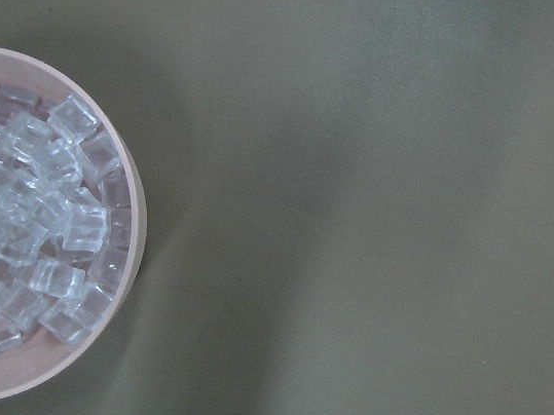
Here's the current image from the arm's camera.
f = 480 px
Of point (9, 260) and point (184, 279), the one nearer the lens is point (9, 260).
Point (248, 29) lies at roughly 361 mm from the camera.
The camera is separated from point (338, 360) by 346 mm.
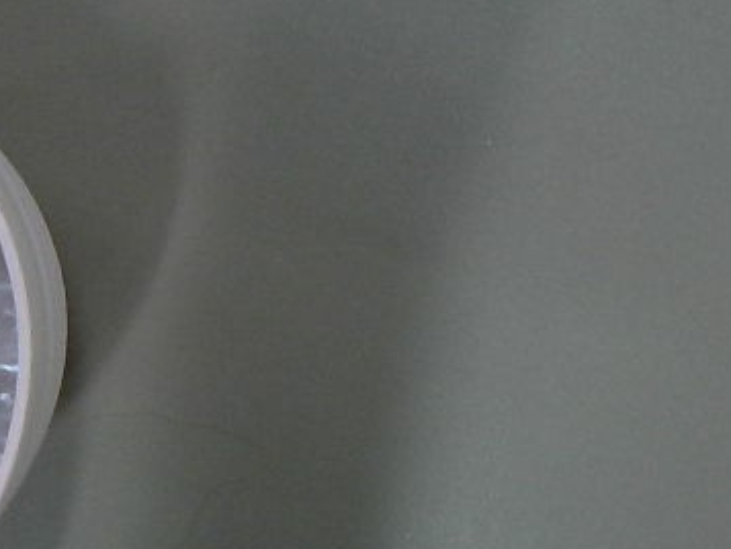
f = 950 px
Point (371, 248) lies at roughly 363 mm from the camera.
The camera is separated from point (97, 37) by 370 mm.
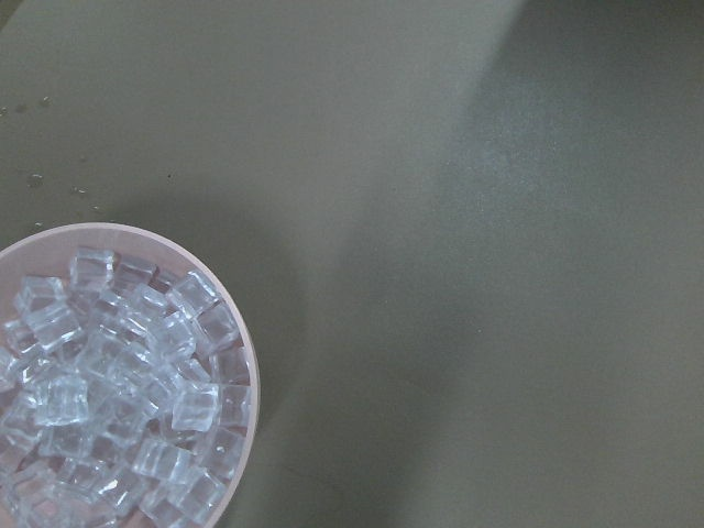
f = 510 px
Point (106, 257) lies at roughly 322 mm from the camera.
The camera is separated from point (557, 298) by 359 mm.
